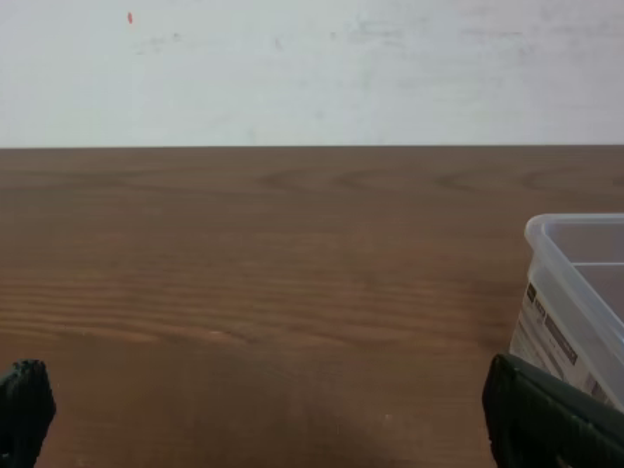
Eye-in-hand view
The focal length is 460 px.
In this image, the depth of the container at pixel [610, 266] is roughly 27.9 cm.
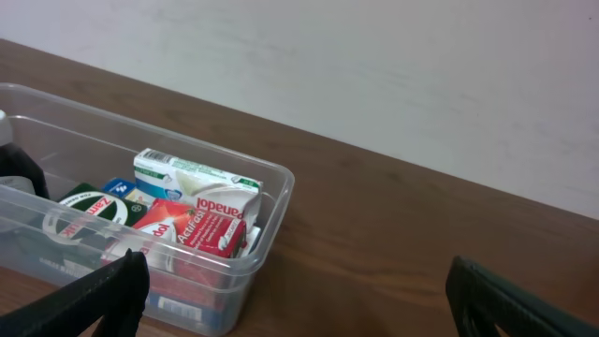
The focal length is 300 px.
In this image, the depth of the container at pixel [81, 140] is roughly 31.5 cm.
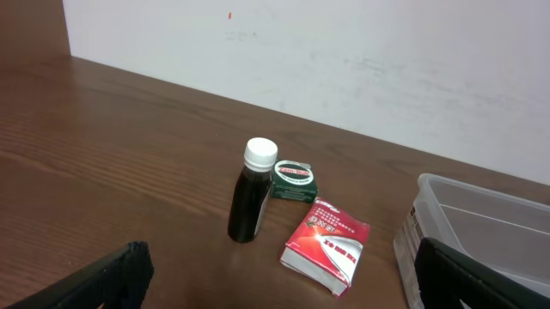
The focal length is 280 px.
In this image, the depth of the bottle is roughly 26.3 cm.
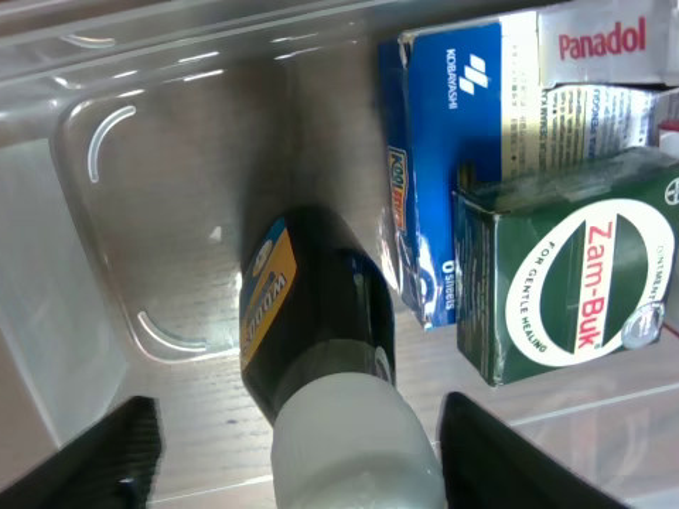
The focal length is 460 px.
In this image, the depth of the container at pixel [65, 133] is roughly 16.2 cm.
